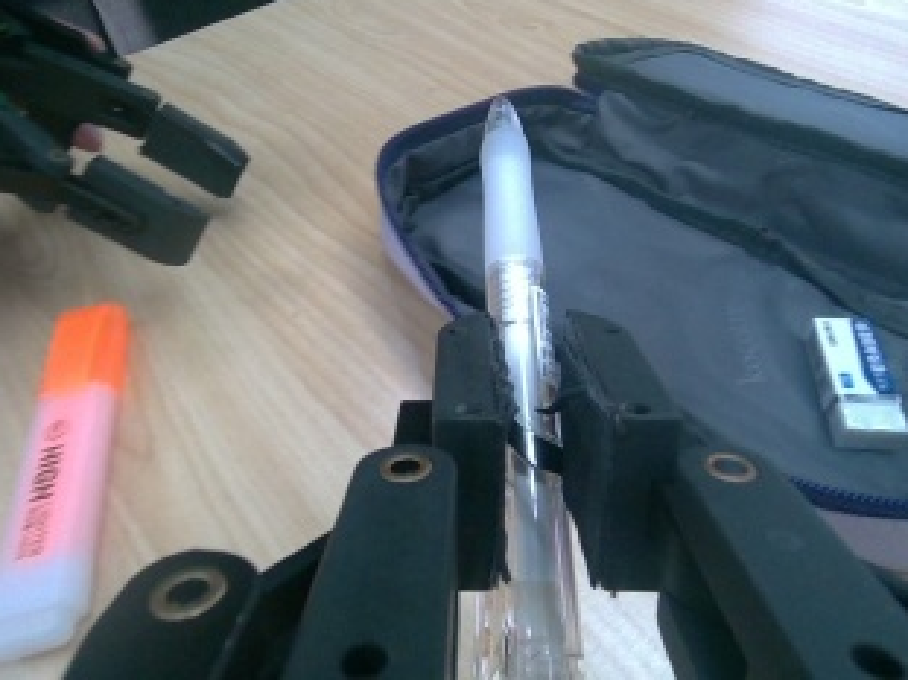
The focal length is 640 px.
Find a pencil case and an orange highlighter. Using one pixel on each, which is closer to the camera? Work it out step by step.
Pencil case: at (760, 205), depth ≈ 24.6 cm
Orange highlighter: at (36, 608), depth ≈ 16.3 cm
Depths: 16.3 < 24.6
Closer: orange highlighter
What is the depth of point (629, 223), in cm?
25.4
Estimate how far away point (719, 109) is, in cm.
24.6
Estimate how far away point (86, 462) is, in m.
0.19
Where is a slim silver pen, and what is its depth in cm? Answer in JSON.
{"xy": [529, 646], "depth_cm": 7.7}
